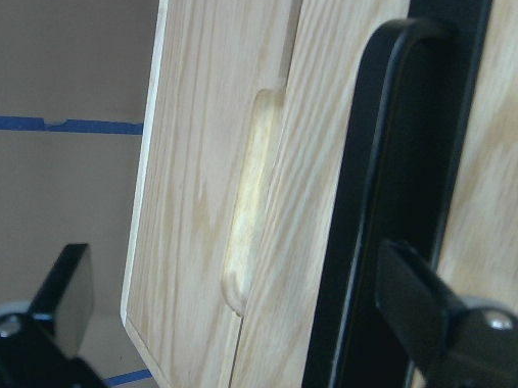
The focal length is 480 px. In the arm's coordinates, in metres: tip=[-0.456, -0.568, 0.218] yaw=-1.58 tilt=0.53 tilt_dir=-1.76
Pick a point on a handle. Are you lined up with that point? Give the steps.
Handle: at (417, 76)
Going straight down, the gripper lands at: (61, 115)
Error right in the image ≈ 0.052 m
Error up in the image ≈ 0.058 m
Image right, in the arm's axes = (cos(yaw), sin(yaw)) = (cos(-1.58), sin(-1.58)) = (-0.009, -1.000)
Image up, in the arm's axes = (-sin(yaw), cos(yaw)) = (1.000, -0.009)
Move = error right × image right + error up × image up = 0.052 × (-0.009, -1.000) + 0.058 × (1.000, -0.009) = (0.058, -0.053) m
New position = tip + move = (-0.456, -0.568) + (0.058, -0.053) = (-0.398, -0.621) m
Distance to move = √(0.058² + (-0.053)²) = 0.079 m
Lined up (within 0.02 m)? 0.079 ≥ 0.02, so no
